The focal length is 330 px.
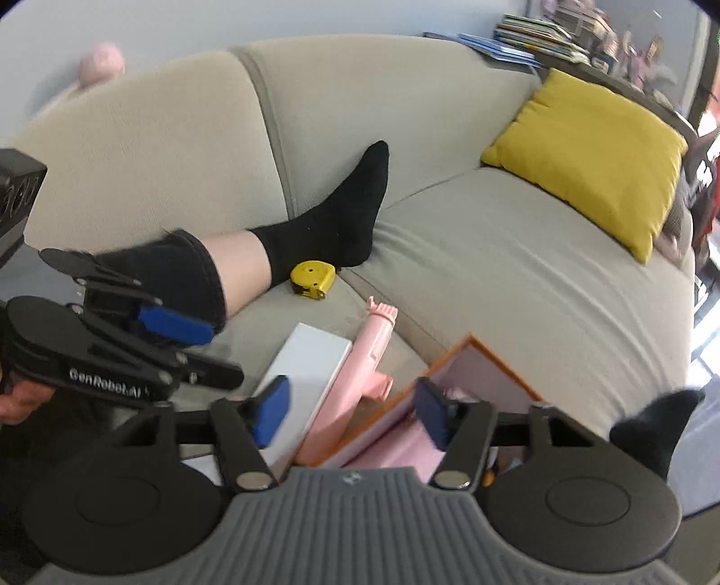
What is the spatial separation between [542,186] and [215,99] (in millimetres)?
647

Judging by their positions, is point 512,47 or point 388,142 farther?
point 512,47

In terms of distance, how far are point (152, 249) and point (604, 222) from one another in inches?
30.30

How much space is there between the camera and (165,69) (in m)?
0.311

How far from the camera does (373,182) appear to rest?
0.493 m

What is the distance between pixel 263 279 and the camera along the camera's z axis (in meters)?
0.396

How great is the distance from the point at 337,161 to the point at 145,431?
1.589ft

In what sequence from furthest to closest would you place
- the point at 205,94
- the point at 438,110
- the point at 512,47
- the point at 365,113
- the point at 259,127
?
the point at 512,47, the point at 438,110, the point at 365,113, the point at 259,127, the point at 205,94

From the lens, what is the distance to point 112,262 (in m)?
0.279

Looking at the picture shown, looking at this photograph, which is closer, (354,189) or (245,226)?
(245,226)

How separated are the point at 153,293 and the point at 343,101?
15.08 inches

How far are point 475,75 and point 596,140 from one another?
0.317 metres

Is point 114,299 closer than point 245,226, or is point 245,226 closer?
point 114,299

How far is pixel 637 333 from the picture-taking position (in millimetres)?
390

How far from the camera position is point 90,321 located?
131mm

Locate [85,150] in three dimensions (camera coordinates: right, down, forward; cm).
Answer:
(-30.8, -17.7, 26.9)

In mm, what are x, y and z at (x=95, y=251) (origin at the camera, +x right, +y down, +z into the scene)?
(-300, -61, 309)

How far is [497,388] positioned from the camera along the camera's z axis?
9.16 inches

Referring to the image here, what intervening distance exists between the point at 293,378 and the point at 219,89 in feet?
1.206

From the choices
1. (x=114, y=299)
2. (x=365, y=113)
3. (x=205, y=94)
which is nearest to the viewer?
(x=114, y=299)

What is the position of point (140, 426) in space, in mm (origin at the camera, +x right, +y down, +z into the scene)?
(-53, 30, 68)

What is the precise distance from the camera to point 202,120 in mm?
349

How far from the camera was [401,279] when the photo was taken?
430mm
